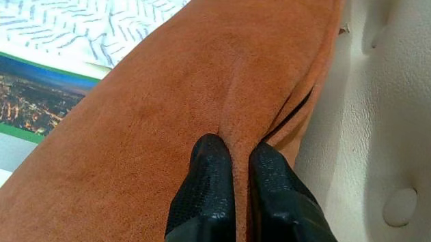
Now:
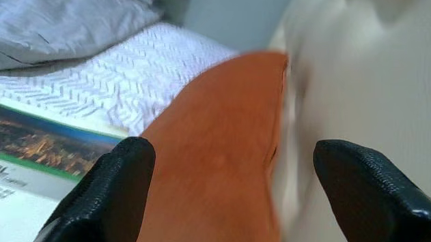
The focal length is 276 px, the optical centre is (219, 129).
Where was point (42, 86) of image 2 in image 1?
[6, 6]
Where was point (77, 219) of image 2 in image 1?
on the gripper
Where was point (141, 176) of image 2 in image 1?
on the gripper
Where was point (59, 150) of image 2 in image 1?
[16, 99]
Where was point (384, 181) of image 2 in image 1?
on the gripper
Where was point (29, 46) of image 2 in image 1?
out of view
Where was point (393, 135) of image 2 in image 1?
out of view
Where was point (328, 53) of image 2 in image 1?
out of view
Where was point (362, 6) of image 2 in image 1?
out of view
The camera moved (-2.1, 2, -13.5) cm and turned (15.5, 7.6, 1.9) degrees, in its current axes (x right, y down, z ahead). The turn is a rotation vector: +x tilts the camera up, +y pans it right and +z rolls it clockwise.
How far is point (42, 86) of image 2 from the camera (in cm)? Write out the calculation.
Same point in image 1: (6, 6)
Lens distortion: small
Corrected for the turn = (6, 6) rotated by (-15.5, -7.6, -1.9) degrees = (-41, 86)
Shift in x = -41 − 42 = -83 px
Pixels from centre = -41 − 219 = -260 px
Depth = (focal length × move right − pixels from centre × move ahead) / shift = (276 × (-2.1) − (-260) × (-13.5)) / (-83) = (-579.6 − 3510) / (-83) = -4089.6 / (-83) = 49.3 cm
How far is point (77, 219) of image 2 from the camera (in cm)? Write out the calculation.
Same point in image 1: it moves with the camera, so can't triangulate
Depth by eye ≈ 5.8 cm
